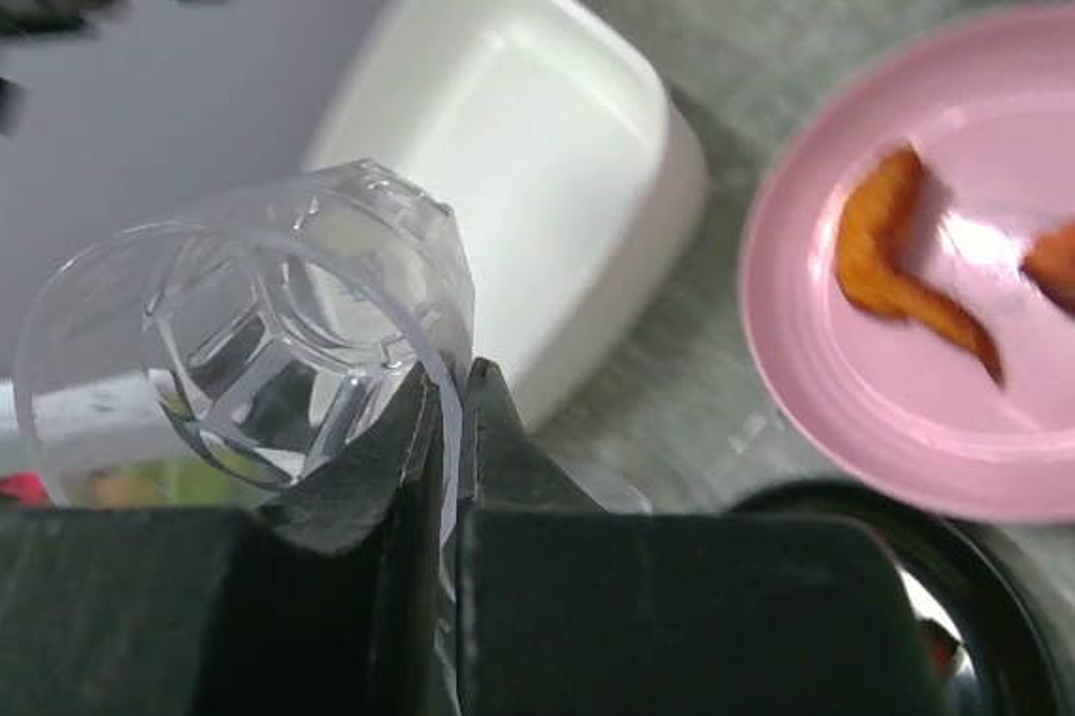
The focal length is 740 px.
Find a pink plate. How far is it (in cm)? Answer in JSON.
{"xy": [906, 409], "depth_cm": 30.5}
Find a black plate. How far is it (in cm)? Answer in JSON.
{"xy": [1009, 677], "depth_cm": 25.1}
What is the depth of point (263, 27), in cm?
68.9
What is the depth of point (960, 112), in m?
0.32
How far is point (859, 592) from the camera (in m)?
0.03
